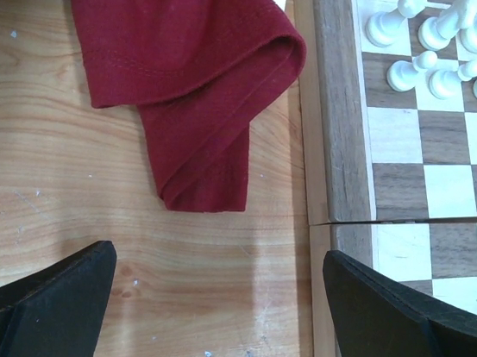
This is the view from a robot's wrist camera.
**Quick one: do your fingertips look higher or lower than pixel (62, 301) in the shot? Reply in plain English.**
The fingertips are higher in the shot.

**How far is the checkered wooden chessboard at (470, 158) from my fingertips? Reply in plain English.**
Around 0.153 meters to the checkered wooden chessboard at (470, 158).

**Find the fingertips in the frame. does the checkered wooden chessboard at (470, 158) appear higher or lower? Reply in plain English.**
The checkered wooden chessboard at (470, 158) is higher in the frame.

